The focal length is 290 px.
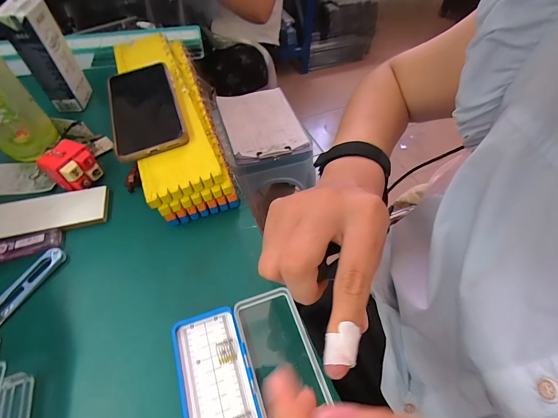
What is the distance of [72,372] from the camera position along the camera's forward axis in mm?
246

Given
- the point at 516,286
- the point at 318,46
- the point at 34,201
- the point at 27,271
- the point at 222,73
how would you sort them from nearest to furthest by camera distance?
the point at 516,286
the point at 27,271
the point at 34,201
the point at 222,73
the point at 318,46

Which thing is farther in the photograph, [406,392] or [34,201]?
[34,201]

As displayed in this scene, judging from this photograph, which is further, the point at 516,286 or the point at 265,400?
the point at 265,400

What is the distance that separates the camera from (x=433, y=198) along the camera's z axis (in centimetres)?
38.6

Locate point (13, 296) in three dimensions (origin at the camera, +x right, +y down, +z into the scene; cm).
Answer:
(-24.9, 8.3, 27.7)

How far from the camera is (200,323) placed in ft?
0.877

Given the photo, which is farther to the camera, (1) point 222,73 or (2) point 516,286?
(1) point 222,73

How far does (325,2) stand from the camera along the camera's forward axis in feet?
4.973

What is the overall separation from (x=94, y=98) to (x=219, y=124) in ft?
1.302

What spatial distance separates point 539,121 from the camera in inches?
7.24

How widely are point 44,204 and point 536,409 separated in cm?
45.8

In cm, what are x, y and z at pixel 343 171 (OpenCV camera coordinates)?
(5.7, -3.3, 26.1)

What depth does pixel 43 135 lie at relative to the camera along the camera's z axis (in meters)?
0.374

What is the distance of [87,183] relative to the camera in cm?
34.9

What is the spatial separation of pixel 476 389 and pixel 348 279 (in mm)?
192

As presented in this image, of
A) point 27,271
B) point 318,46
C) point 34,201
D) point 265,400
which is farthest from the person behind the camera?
point 318,46

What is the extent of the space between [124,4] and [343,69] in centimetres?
116.4

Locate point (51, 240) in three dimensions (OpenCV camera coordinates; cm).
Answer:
(-23.7, 3.3, 30.7)

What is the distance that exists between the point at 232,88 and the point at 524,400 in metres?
1.103

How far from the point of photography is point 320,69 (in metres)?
1.652

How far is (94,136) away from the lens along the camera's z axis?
403mm

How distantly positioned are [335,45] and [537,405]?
5.821 ft
